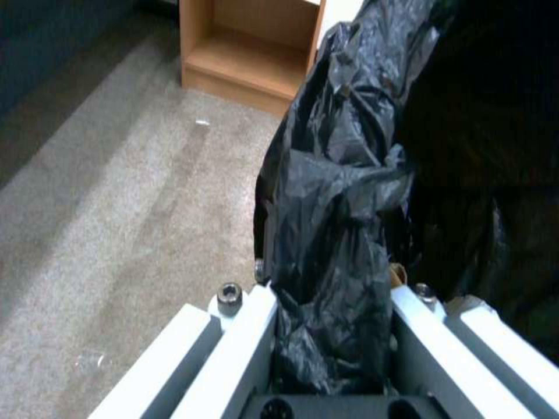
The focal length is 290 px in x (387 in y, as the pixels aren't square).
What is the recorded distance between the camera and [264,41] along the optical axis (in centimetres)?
108.8

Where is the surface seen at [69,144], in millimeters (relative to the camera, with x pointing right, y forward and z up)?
(-513, 697, 118)

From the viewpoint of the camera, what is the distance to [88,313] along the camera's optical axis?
0.488 metres

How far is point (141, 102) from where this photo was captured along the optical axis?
2.776 ft

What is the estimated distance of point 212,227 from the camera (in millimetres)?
646

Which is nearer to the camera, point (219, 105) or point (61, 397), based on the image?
point (61, 397)

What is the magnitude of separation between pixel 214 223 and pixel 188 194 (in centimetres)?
9.1

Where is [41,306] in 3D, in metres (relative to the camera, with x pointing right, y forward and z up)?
(-0.400, 0.479, -0.124)

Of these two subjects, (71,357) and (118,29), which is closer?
(71,357)

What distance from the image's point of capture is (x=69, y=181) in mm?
636

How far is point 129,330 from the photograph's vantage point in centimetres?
48.6

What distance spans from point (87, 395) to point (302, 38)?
1038mm

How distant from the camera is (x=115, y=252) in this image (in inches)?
22.08

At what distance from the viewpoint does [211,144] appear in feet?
2.636

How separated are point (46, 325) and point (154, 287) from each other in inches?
6.48

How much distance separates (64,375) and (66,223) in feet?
0.801

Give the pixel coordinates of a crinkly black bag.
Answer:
(338,192)

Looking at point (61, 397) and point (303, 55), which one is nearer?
point (61, 397)
